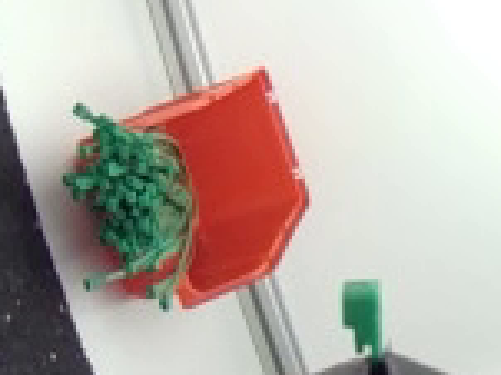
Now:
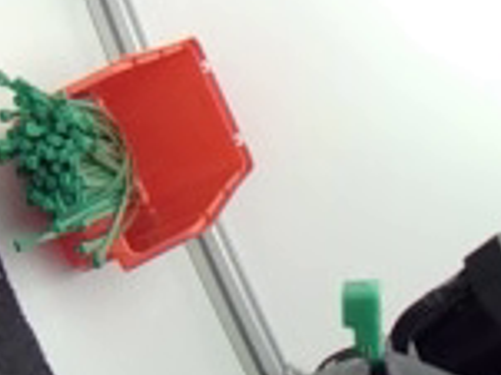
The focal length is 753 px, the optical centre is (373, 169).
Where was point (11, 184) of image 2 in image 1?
[82, 217]
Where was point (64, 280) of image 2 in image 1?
[126, 316]
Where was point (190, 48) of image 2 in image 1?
[259, 78]
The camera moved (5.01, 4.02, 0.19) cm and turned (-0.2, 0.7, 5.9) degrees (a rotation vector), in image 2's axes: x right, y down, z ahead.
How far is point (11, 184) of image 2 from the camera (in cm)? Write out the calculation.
Match in image 1: (82, 217)
Lens distortion: too large to triangulate
Depth by eye ≈ 52.9 cm
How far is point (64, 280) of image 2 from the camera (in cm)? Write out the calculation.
Match in image 1: (126, 316)
Lens distortion: too large to triangulate
Depth by eye ≈ 55.3 cm
